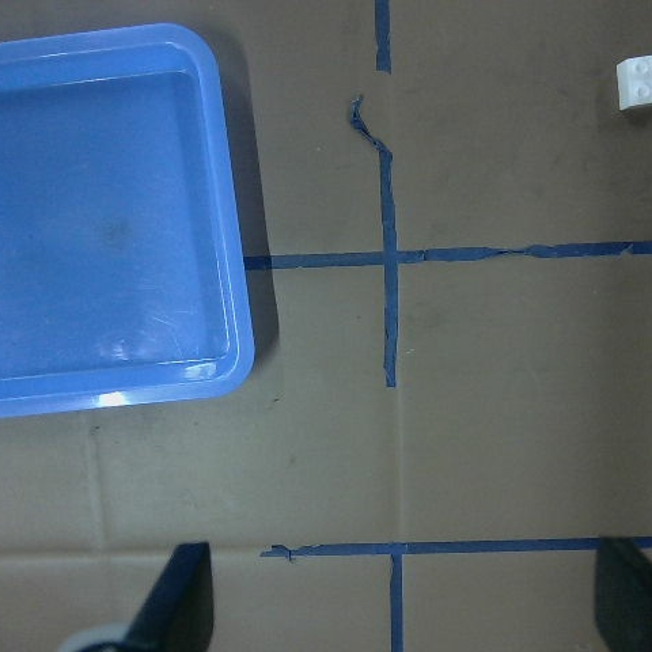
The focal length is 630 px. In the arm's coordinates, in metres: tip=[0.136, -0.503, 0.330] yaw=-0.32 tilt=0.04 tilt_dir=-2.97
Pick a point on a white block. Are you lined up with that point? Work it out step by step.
White block: at (644, 78)
Where the gripper would land: (384, 353)
Error right in the picture ≈ 0.181 m
Error up in the picture ≈ 0.194 m
Picture right, in the arm's axes = (cos(yaw), sin(yaw)) = (cos(-0.32), sin(-0.32)) = (0.949, -0.315)
Picture up, in the arm's axes = (-sin(yaw), cos(yaw)) = (0.315, 0.949)
Move = error right × picture right + error up × picture up = 0.181 × (0.949, -0.315) + 0.194 × (0.315, 0.949) = (0.233, 0.127) m
Goal = tip + move = (0.136, -0.503) + (0.233, 0.127) = (0.369, -0.376) m
Distance to move = √(0.233² + 0.127²) = 0.265 m
Lined up (within 0.02 m)? 0.265 ≥ 0.02, so no
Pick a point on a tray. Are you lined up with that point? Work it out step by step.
Tray: at (80, 268)
Where the gripper would land: (384, 353)
Error right in the picture ≈ -0.234 m
Error up in the picture ≈ 0.070 m
Picture right, in the arm's axes = (cos(yaw), sin(yaw)) = (cos(-0.32), sin(-0.32)) = (0.949, -0.315)
Picture up, in the arm's axes = (-sin(yaw), cos(yaw)) = (0.315, 0.949)
Move = error right × picture right + error up × picture up = -0.234 × (0.949, -0.315) + 0.070 × (0.315, 0.949) = (-0.200, 0.140) m
Goal = tip + move = (0.136, -0.503) + (-0.200, 0.140) = (-0.064, -0.363) m
Distance to move = √((-0.200)² + 0.140²) = 0.244 m
Lined up (within 0.02 m)? 0.244 ≥ 0.02, so no
